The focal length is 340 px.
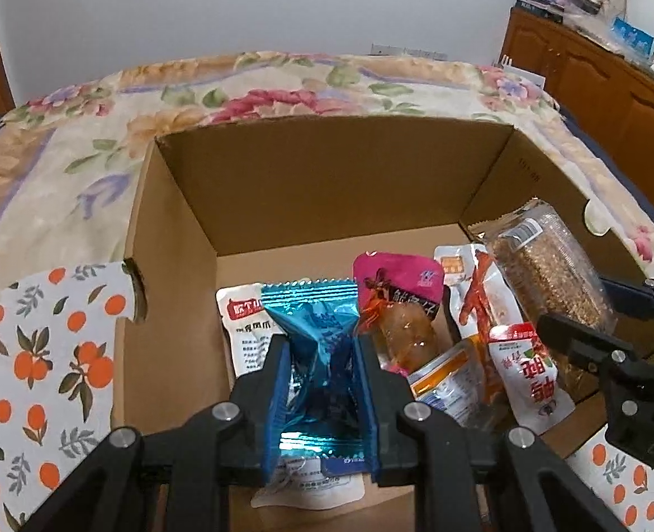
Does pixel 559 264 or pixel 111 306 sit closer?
pixel 559 264

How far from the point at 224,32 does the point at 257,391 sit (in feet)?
5.194

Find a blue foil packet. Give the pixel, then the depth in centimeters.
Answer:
(313, 334), 11.9 centimeters

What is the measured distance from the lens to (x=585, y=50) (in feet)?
3.097

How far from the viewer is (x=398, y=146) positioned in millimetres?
260

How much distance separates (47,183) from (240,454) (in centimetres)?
51.3

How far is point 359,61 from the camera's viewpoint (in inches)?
27.35

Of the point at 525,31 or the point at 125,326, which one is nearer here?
the point at 125,326

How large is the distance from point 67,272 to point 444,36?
6.042 feet

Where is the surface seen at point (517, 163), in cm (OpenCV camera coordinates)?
(17.6, -9.4, 27.1)

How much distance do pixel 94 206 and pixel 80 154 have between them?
0.502 ft

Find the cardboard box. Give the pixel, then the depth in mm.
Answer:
(327,178), 266 mm

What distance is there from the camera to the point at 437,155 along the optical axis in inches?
10.88

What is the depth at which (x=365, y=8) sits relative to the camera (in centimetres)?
124.1

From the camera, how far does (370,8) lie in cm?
123.8

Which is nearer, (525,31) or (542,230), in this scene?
(542,230)

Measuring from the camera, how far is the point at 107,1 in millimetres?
888

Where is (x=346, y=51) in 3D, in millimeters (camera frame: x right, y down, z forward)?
(94, -1014, 1400)

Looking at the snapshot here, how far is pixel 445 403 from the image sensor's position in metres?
0.201
